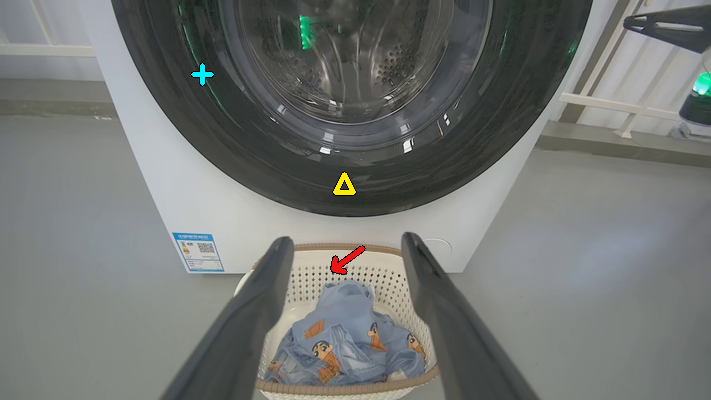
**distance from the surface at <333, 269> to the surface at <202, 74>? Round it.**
The distance is about 14 in.

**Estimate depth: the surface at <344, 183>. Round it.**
The depth is 15 in.

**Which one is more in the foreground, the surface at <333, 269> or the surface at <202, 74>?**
The surface at <202, 74> is closer.

